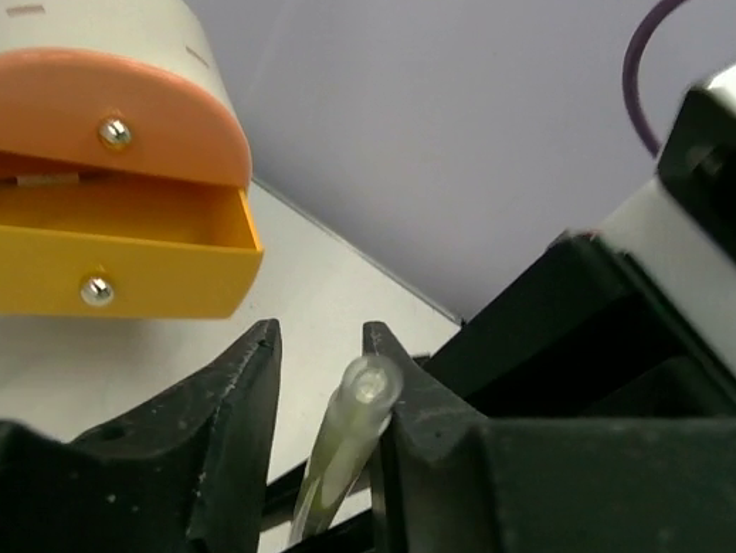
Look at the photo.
### Depth of the spot at <386, 243> from the viewer (m)? No need to be exact.
Close to 0.80 m.

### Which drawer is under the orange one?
The yellow drawer

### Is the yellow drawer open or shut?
The yellow drawer is open.

### Identify the one closer to the camera: the spot at <156, 213> or the point at pixel <358, 400>.
It's the point at pixel <358, 400>.

### Give the depth of the open yellow drawer at pixel <67, 280> relative to the camera. Report lengths in m. No need to be exact.
Its depth is about 0.35 m.

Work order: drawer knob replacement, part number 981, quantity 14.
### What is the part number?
The part number is 981.

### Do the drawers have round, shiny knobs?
Yes, each drawer front has a round, shiny metallic knob.

